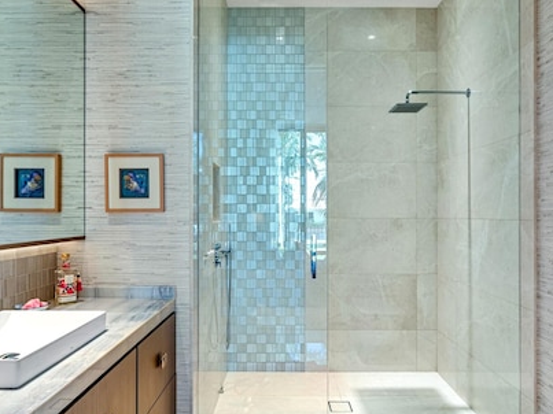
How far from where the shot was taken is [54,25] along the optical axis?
218 cm

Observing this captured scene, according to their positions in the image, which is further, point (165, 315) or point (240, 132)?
point (240, 132)

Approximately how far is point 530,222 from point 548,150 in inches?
14.3

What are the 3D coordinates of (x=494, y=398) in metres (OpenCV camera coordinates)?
(1.18, 1.04, 2.66)

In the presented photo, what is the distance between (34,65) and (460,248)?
2.31 metres

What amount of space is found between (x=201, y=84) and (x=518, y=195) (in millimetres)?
1738

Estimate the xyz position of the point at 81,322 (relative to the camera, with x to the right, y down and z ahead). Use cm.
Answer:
(-69, 41, 171)

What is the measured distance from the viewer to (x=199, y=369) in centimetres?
252

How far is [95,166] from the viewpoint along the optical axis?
241cm

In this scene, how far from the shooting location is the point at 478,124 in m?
2.72

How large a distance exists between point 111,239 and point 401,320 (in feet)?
5.35

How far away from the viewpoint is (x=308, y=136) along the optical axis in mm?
2690

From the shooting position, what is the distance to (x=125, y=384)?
64.4 inches

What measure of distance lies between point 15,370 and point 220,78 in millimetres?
1897

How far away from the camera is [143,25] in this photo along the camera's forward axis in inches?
95.3

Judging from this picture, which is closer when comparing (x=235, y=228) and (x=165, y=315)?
(x=165, y=315)

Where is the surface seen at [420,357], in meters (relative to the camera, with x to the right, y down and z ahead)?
(0.80, 0.84, 2.74)

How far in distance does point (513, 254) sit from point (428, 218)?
0.46 m

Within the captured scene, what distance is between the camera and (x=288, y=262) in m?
2.69

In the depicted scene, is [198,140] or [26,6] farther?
[198,140]

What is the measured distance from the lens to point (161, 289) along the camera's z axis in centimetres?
238
